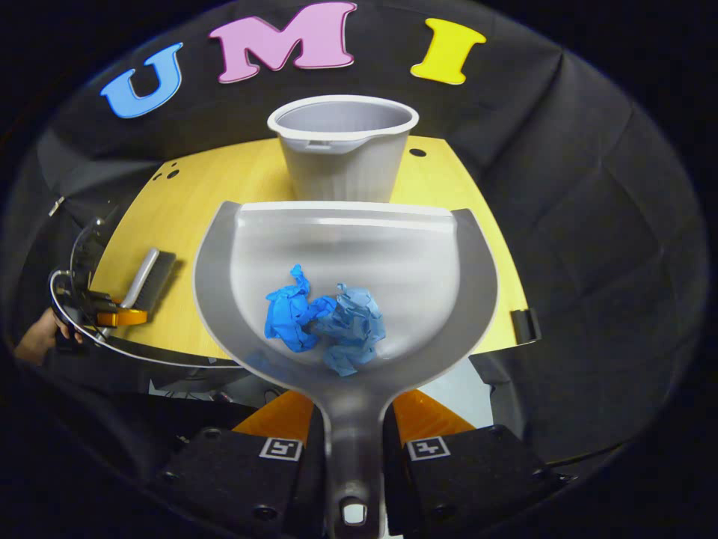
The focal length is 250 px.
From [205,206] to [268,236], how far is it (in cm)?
29.0

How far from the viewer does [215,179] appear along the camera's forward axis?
0.398 m

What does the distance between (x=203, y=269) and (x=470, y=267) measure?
186mm

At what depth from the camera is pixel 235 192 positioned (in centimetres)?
37.0

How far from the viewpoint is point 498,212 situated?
56.1 centimetres

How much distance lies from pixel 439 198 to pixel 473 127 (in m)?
0.321

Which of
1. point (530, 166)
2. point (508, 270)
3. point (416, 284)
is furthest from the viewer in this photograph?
point (530, 166)

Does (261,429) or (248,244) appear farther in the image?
(248,244)

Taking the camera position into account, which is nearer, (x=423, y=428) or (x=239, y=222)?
(x=423, y=428)

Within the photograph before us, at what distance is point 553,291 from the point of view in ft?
1.378

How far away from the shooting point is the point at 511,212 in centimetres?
51.6

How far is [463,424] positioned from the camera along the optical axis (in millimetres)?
74

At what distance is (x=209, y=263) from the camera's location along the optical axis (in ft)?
0.458

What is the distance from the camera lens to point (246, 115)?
42.2 centimetres

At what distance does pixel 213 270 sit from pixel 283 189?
276mm

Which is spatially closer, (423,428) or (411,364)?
(423,428)

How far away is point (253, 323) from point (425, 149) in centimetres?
52.7

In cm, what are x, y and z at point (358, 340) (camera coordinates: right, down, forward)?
(0.0, 5.2, 14.8)

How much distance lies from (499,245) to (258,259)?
1.145 feet

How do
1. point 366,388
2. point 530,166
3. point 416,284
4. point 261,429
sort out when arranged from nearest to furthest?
point 261,429, point 366,388, point 416,284, point 530,166

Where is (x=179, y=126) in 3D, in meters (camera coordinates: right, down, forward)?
(-0.490, -0.458, 0.400)

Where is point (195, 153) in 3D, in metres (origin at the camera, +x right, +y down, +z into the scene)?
(-0.447, -0.370, 0.475)

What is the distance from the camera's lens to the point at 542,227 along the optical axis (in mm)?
433
